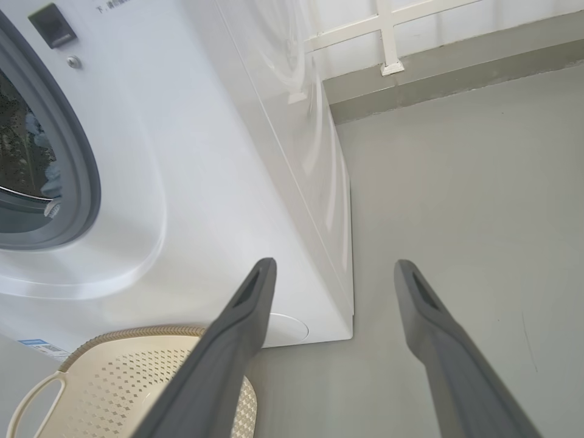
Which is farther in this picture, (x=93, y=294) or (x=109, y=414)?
(x=109, y=414)

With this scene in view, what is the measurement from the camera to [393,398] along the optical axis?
0.341 meters

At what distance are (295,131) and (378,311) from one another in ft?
0.934

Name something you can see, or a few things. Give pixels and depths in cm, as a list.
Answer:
- low wall ledge (484, 67): 72.2 cm

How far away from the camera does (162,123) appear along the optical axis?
0.209m

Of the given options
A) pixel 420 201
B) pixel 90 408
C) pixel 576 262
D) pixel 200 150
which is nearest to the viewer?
pixel 200 150

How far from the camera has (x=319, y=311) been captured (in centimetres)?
34.9

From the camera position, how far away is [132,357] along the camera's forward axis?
457 mm

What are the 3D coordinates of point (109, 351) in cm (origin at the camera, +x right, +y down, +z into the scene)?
(-26.1, 19.2, 44.9)

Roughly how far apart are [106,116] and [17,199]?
0.286 m

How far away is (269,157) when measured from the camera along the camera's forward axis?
0.764 ft

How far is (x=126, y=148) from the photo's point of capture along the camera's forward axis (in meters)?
0.246

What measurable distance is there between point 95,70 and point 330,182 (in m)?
0.303

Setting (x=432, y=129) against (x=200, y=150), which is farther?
(x=432, y=129)

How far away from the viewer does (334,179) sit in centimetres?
47.1

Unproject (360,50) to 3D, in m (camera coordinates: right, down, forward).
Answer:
(0.206, -0.508, 0.860)

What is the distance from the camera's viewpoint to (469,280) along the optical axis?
1.322ft

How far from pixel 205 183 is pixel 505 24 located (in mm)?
1072
